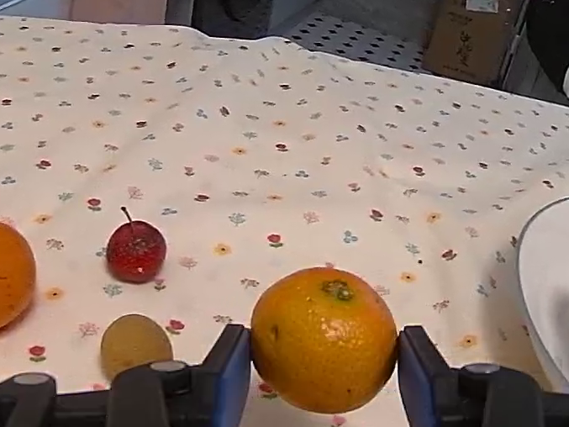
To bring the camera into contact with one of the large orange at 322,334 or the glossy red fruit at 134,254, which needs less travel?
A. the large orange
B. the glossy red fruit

A.

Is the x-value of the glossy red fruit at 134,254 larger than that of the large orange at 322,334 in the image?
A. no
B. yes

A.

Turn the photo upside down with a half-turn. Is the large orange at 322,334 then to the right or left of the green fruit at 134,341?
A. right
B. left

B.

